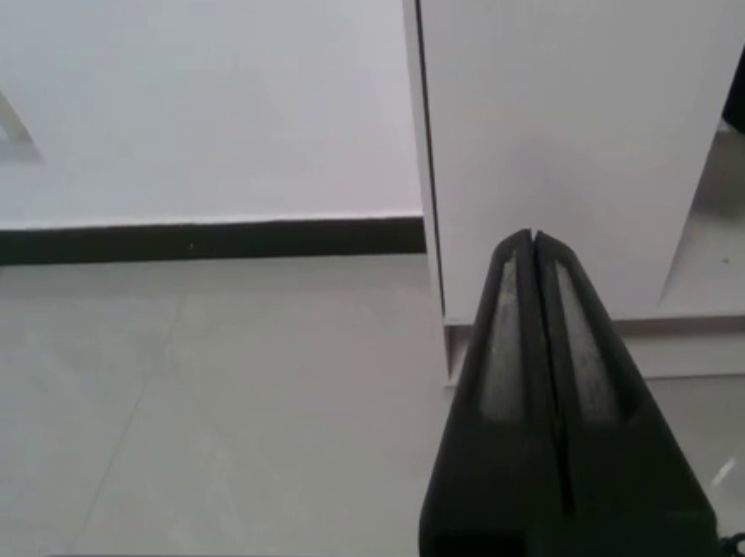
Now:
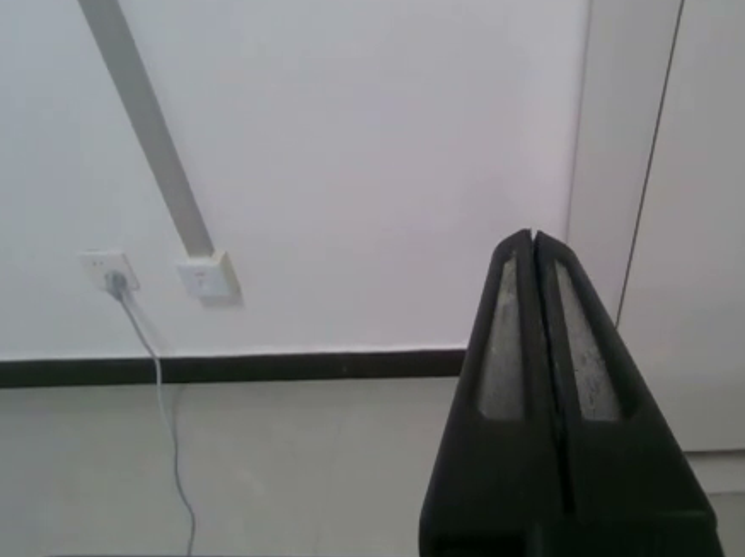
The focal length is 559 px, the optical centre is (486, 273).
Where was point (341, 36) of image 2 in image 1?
out of view
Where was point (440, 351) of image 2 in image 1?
[301, 222]
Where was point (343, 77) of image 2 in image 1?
out of view
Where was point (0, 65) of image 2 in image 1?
out of view
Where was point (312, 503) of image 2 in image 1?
[123, 397]
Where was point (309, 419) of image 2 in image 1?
[139, 305]
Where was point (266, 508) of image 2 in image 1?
[66, 403]
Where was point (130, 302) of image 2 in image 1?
out of view
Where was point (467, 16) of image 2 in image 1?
out of view
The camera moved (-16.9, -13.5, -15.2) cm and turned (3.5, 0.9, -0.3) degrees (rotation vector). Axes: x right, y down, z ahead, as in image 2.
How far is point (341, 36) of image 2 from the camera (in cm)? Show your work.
In image 1: out of view, so can't triangulate
Estimated depth ≈ 55.1 cm
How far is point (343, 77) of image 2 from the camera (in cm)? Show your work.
In image 1: out of view, so can't triangulate
Estimated depth ≈ 57.5 cm
